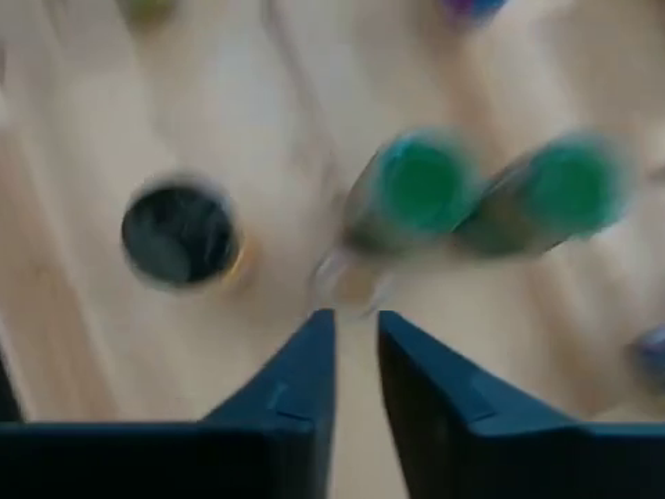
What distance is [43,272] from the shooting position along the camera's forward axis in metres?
0.275

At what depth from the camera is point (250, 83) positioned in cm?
29.8

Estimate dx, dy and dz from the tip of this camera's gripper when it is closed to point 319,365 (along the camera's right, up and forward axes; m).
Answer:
(-0.008, -0.001, -0.034)

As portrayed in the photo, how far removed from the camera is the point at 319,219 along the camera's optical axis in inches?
11.59

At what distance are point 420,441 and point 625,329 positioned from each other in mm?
298

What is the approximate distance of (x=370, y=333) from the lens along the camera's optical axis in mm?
291

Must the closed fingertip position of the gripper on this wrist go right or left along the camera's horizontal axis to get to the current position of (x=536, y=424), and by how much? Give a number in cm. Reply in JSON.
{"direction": "right", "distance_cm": 1.9}

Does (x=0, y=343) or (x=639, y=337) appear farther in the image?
(x=639, y=337)

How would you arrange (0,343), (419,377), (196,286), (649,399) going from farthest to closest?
1. (649,399)
2. (0,343)
3. (196,286)
4. (419,377)

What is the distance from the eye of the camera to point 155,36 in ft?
0.967

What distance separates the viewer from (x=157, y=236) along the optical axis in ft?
0.577

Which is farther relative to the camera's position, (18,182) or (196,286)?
(18,182)

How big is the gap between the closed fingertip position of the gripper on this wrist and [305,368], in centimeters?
3.8

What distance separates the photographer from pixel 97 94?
28.8cm

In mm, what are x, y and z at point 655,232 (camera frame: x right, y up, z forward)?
(223, 12, 317)

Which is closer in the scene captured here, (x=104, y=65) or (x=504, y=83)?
(x=104, y=65)

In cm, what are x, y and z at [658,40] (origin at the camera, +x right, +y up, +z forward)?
(23.4, 15.0, 33.0)

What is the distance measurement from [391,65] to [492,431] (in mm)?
295

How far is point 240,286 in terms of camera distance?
285 mm

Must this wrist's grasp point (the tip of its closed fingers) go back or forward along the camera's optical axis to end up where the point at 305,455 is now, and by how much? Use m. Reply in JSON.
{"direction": "back", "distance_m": 0.061}

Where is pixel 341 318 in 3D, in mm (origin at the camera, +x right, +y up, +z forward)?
(5, -44, 290)

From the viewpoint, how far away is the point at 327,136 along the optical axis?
0.984ft

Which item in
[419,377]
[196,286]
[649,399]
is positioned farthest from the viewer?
[649,399]

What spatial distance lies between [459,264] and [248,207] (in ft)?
0.471

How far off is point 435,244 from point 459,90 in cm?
10.8

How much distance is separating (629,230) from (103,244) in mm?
353

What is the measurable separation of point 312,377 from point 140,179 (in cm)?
25.6
